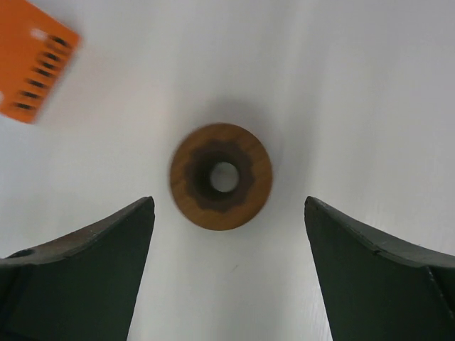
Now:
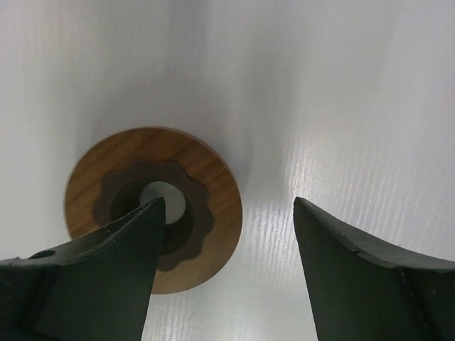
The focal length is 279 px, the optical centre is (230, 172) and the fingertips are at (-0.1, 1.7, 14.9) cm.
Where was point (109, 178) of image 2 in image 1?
[195, 151]
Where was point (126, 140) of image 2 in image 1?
[208, 128]
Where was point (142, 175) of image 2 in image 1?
[213, 149]
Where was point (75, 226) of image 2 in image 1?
[173, 180]
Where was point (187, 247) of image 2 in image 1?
[235, 197]
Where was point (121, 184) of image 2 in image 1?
[201, 154]
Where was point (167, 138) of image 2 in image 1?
[230, 129]
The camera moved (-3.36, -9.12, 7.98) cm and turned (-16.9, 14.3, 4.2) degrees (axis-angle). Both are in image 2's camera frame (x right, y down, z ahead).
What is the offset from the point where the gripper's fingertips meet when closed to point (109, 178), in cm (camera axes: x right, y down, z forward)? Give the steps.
In image 1: (195, 151)
Lens distortion: small
Without the rotation = (195, 151) rotated by (16.9, -14.3, -4.2) degrees = (110, 65)
Shift in y = 65 - 178 = -113 px
Pixels from centre = 65 - 172 = -107 px
Depth = (focal length * move down - pixels from centre * move ahead) / shift = (279 * (-9.12) - (-107) * 7.98) / (-113) = (-2544.48 - (-853.86)) / (-113) = -1690.62 / (-113) = 15.0 cm
Right of the camera = (x - centre x) * depth / focal length = (109 - 230) * 15.0 / 279 = -6.5 cm
Down from the camera = (y - centre y) * depth / focal length = (178 - 172) * 15.0 / 279 = 0.3 cm
Offset = (right, down, depth) - fingertips = (-6.5, 0.3, 15.0) - (-0.1, 1.7, 14.9) = (-6.4, -1.4, 0.1) cm
Is that point where the fingertips would close? no
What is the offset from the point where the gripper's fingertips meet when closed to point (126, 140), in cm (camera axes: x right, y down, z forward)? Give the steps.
In image 1: (208, 128)
Lens distortion: small
Without the rotation = (208, 128) rotated by (16.9, -14.3, -4.2) degrees = (121, 36)
Shift in y = 36 - 140 = -104 px
Pixels from centre = 36 - 172 = -136 px
Depth = (focal length * move down - pixels from centre * move ahead) / shift = (279 * (-9.12) - (-136) * 7.98) / (-104) = (-2544.48 - (-1085.28)) / (-104) = -1459.2 / (-104) = 14.0 cm
Right of the camera = (x - centre x) * depth / focal length = (126 - 230) * 14.0 / 279 = -5.2 cm
Down from the camera = (y - centre y) * depth / focal length = (140 - 172) * 14.0 / 279 = -1.6 cm
Offset = (right, down, depth) - fingertips = (-5.2, -1.6, 14.0) - (-0.1, 1.7, 14.9) = (-5.1, -3.3, -0.9) cm
Is that point where the fingertips would close? no
